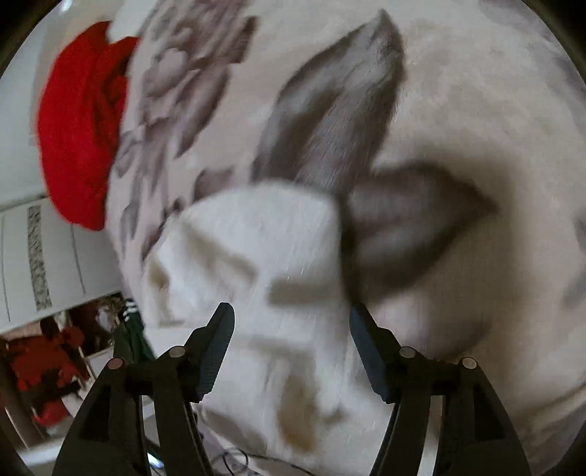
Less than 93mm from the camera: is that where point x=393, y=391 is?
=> yes
